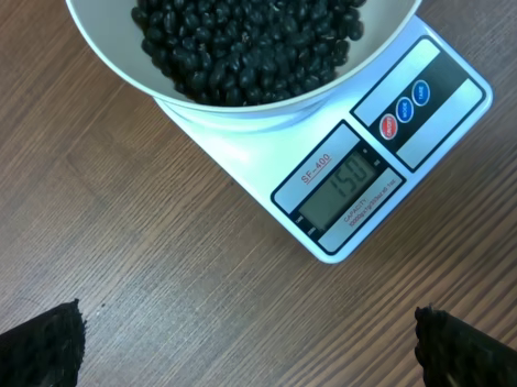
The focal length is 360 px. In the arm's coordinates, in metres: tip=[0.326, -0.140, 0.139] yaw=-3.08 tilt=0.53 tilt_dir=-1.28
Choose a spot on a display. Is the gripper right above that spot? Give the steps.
Display: at (341, 188)
Where the gripper would land: (286, 261)
Offset right in the picture ≈ 0.035 m
Offset up in the picture ≈ 0.048 m
Picture right, in the arm's axes = (cos(yaw), sin(yaw)) = (cos(-3.08), sin(-3.08)) = (-0.998, -0.062)
Picture up, in the arm's axes = (-sin(yaw), cos(yaw)) = (0.062, -0.998)
Move = offset right × picture right + offset up × picture up = 0.035 × (-0.998, -0.062) + 0.048 × (0.062, -0.998) = (-0.032, -0.050) m
Target = tip + move = (0.326, -0.140) + (-0.032, -0.050) = (0.294, -0.190) m
Length of the move = √((-0.032)² + (-0.050)²) = 0.059 m
Lined up (within 0.02 m)? 0.059 ≥ 0.02, so no
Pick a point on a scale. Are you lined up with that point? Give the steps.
Scale: at (329, 170)
Where the gripper would land: (286, 261)
Offset right in the picture ≈ 0.028 m
Offset up in the picture ≈ 0.059 m
Picture right, in the arm's axes = (cos(yaw), sin(yaw)) = (cos(-3.08), sin(-3.08)) = (-0.998, -0.062)
Picture up, in the arm's axes = (-sin(yaw), cos(yaw)) = (0.062, -0.998)
Move = offset right × picture right + offset up × picture up = 0.028 × (-0.998, -0.062) + 0.059 × (0.062, -0.998) = (-0.024, -0.061) m
Target = tip + move = (0.326, -0.140) + (-0.024, -0.061) = (0.302, -0.201) m
Length of the move = √((-0.024)² + (-0.061)²) = 0.066 m
Lined up (within 0.02 m)? 0.066 ≥ 0.02, so no
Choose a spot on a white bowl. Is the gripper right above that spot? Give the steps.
White bowl: at (109, 29)
Where the gripper would land: (286, 261)
Offset right in the picture ≈ -0.085 m
Offset up in the picture ≈ 0.123 m
Picture right, in the arm's axes = (cos(yaw), sin(yaw)) = (cos(-3.08), sin(-3.08)) = (-0.998, -0.062)
Picture up, in the arm's axes = (-sin(yaw), cos(yaw)) = (0.062, -0.998)
Move = offset right × picture right + offset up × picture up = -0.085 × (-0.998, -0.062) + 0.123 × (0.062, -0.998) = (0.092, -0.117) m
Target = tip + move = (0.326, -0.140) + (0.092, -0.117) = (0.418, -0.257) m
Length of the move = √(0.092² + (-0.117)²) = 0.149 m
Lined up (within 0.02 m)? 0.149 ≥ 0.02, so no
